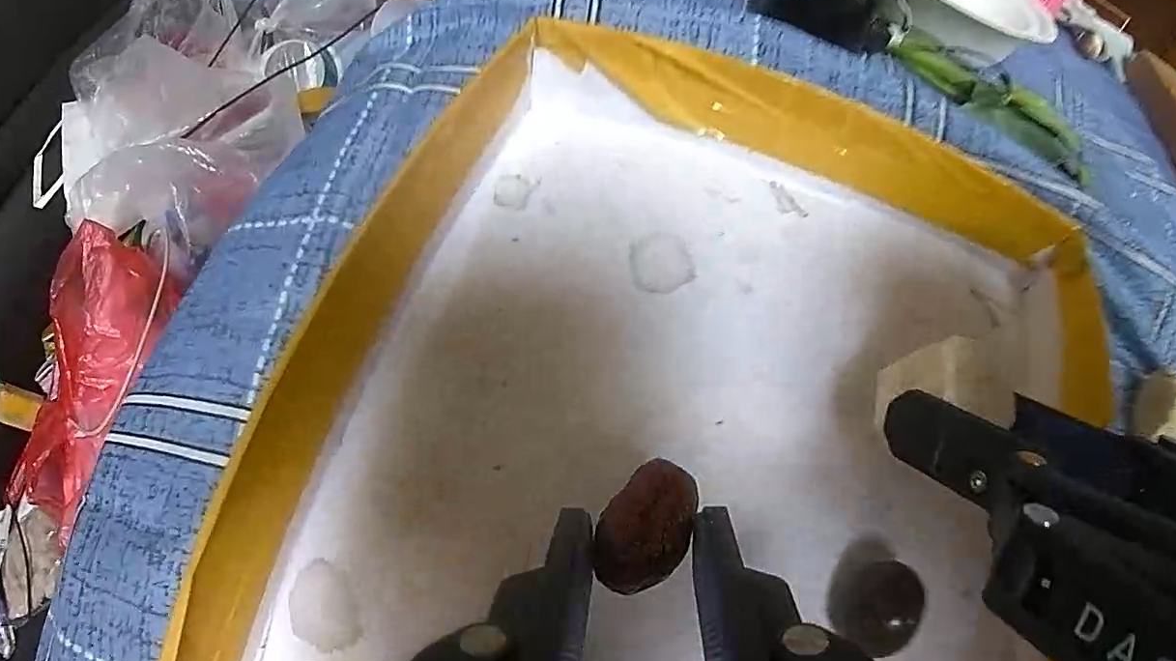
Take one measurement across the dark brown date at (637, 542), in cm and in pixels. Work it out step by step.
True span ≈ 2.9 cm
Opposite edges: (606, 586), (688, 472)
Span in pixels = √((688 - 606)² + (586 - 472)²) = 140 px
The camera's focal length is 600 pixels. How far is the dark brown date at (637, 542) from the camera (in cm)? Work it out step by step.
Distance = focal length · true span / span in pixels = 600 · 2.9 / 140 = 12.4 cm
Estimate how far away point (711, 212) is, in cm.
20.4
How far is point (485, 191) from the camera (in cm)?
19.3
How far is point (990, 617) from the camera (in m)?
0.157
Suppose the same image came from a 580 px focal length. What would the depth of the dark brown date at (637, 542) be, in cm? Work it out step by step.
Distance = focal length · true span / span in pixels = 580 · 2.9 / 140 = 12.0 cm
